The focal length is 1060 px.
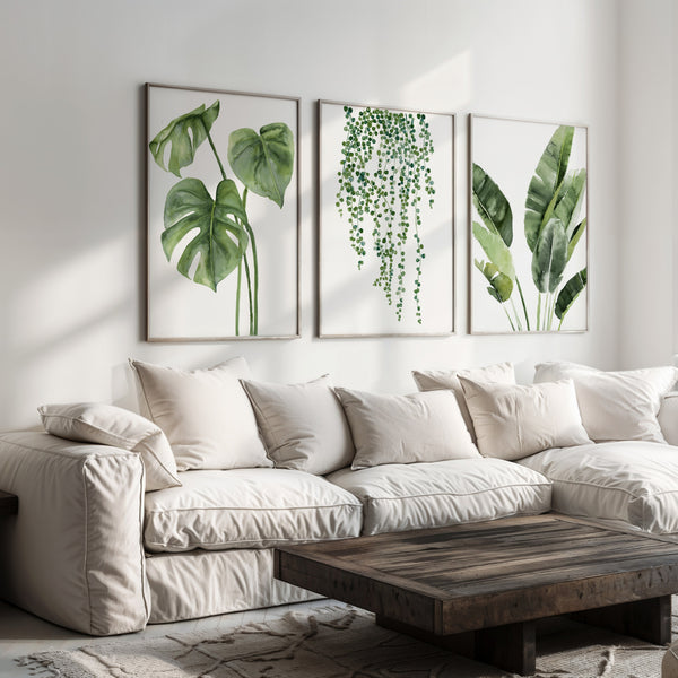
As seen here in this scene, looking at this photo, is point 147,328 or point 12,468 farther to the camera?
point 147,328

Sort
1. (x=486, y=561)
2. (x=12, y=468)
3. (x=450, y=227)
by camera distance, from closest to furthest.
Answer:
1. (x=486, y=561)
2. (x=12, y=468)
3. (x=450, y=227)

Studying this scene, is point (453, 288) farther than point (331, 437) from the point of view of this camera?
Yes

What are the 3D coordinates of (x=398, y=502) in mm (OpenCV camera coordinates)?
(216, 595, 3869)

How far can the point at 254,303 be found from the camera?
4.68 metres

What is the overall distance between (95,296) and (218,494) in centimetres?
115

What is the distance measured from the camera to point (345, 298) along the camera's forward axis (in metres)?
4.90

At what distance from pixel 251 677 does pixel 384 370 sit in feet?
7.52

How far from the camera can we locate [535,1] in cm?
544

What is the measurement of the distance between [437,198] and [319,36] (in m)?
0.95

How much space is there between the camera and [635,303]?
5.75 metres

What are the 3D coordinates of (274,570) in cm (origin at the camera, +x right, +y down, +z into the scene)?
(-20, 71, 328)

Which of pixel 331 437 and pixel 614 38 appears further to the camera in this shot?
pixel 614 38

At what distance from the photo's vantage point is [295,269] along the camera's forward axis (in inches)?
187

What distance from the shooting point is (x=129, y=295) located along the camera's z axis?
441cm

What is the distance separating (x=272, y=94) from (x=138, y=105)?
0.63 meters

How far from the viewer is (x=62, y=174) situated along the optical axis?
4.24m

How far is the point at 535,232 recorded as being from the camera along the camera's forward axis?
5465mm

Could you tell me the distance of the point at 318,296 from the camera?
15.8 feet

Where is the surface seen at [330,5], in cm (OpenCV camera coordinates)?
(-4, -153, 486)

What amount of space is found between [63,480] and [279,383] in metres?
1.45

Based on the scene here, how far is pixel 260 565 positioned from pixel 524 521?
0.94 meters

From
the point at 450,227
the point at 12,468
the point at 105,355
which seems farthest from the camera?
the point at 450,227
